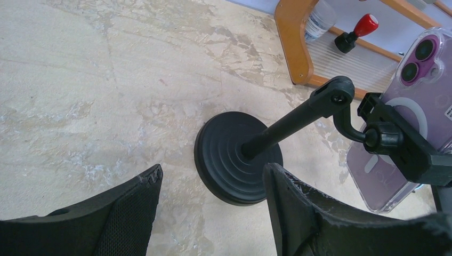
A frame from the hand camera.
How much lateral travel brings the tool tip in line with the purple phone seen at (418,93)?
It's 14.9 cm right.
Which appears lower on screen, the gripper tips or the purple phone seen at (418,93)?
In the image, the gripper tips appear lower than the purple phone seen at (418,93).
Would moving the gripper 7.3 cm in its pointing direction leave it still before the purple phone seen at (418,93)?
No
